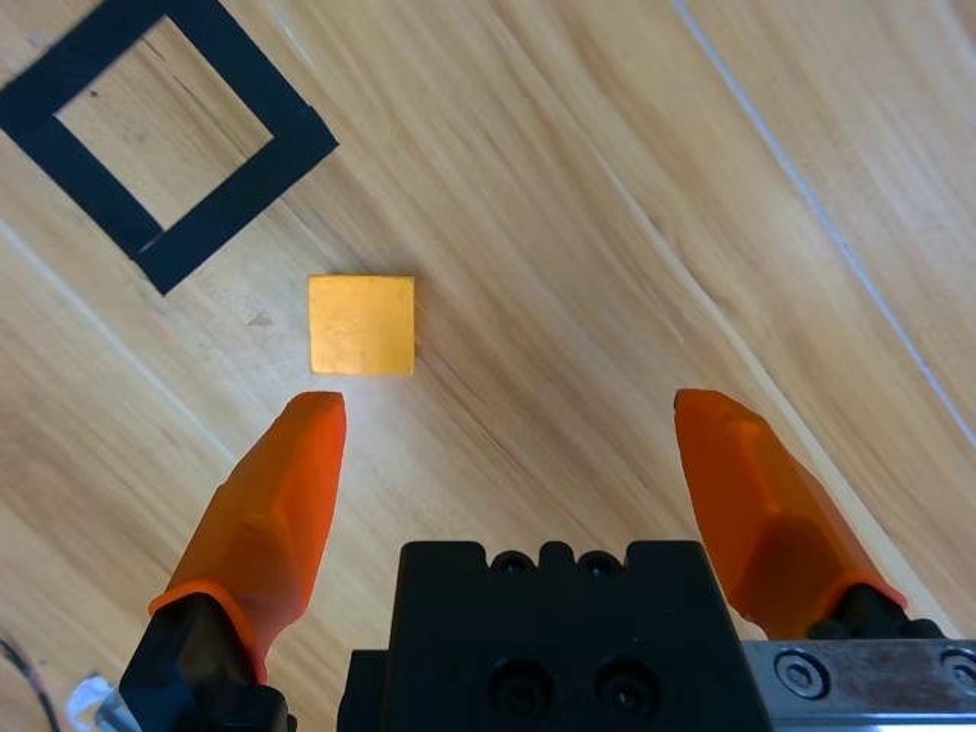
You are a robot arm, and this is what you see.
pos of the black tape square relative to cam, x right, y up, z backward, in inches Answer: -5.5, 2.1, -10.2
